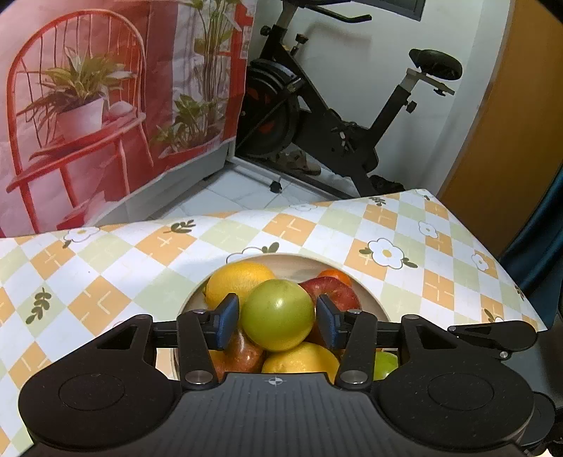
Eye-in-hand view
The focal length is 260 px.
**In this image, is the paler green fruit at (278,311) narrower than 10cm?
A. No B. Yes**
B

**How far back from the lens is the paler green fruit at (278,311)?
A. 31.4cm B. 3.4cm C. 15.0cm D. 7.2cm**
C

